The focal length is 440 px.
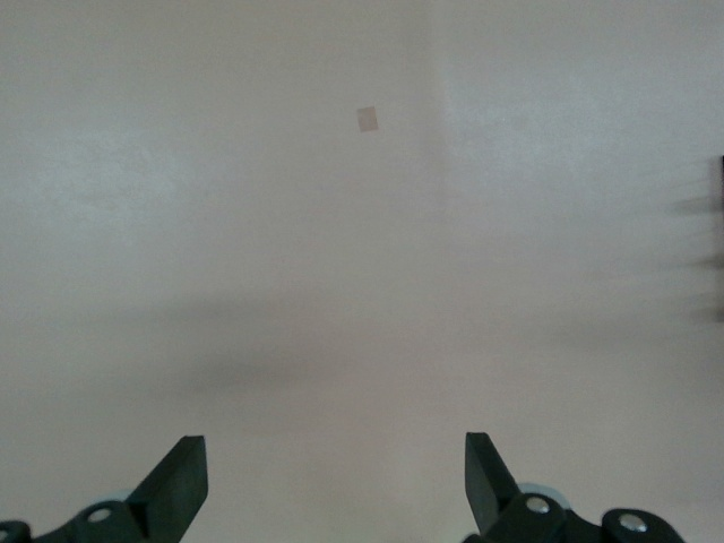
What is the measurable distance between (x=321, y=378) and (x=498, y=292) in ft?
0.896

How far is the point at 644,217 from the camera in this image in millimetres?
580

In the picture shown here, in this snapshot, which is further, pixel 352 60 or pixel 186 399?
pixel 186 399

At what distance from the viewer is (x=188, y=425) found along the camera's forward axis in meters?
0.635

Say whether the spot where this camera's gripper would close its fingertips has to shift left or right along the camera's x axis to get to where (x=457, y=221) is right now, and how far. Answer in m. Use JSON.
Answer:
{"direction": "right", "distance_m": 0.133}

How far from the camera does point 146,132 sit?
0.578m

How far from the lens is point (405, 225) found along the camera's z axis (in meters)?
0.589

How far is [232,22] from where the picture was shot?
55.5 centimetres

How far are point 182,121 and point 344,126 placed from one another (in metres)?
0.214

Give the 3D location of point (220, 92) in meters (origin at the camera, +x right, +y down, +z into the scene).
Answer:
(-0.190, -0.240, 0.568)

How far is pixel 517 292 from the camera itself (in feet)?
1.963

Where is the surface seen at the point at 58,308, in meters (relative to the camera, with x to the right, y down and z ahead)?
(-0.434, 0.045, 0.614)

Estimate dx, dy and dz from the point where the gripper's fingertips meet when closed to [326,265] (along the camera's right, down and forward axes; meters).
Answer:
(-0.043, -0.077, 0.434)

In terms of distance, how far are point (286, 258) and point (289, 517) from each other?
38.9 centimetres

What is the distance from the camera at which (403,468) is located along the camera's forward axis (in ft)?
2.090

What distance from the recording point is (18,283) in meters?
0.609

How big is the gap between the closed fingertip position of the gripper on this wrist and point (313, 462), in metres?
0.522

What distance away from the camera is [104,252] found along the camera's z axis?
0.601 metres

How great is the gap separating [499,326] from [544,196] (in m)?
0.185

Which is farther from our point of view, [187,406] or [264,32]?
[187,406]

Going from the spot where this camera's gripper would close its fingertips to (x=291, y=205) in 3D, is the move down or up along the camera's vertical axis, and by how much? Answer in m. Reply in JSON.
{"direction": "up", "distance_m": 0.157}

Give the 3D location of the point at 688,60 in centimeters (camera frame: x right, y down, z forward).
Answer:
(40.9, -27.4, 55.2)

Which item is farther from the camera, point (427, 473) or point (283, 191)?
point (427, 473)

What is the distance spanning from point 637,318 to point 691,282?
0.281ft

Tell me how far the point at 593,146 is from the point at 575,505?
51.2cm
